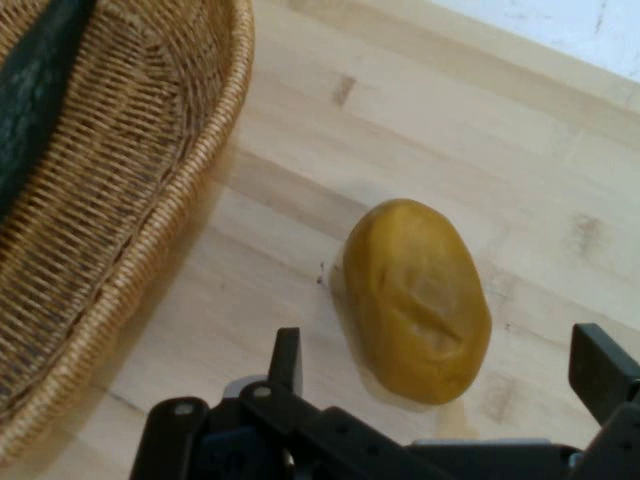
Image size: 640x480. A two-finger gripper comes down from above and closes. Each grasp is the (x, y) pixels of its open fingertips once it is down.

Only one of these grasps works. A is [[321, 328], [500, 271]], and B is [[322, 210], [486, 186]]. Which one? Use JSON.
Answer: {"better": "A", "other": "slips"}

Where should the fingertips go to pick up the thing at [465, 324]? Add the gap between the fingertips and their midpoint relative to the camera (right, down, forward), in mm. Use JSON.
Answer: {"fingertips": [[333, 325], [492, 285]], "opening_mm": 77, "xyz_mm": [43, 31, 280]}

